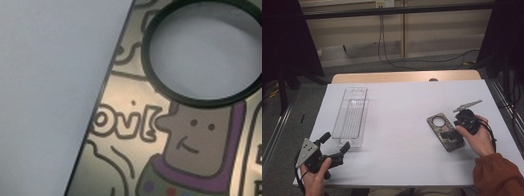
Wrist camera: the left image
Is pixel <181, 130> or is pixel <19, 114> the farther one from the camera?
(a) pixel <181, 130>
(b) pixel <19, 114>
b

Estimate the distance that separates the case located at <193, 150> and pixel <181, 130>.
1.0 cm.

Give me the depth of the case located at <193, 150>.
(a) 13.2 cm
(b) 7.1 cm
a

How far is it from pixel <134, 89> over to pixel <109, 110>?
1.4 cm.

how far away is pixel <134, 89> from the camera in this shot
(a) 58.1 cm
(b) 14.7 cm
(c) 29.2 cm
b

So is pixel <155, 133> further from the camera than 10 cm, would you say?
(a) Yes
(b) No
a

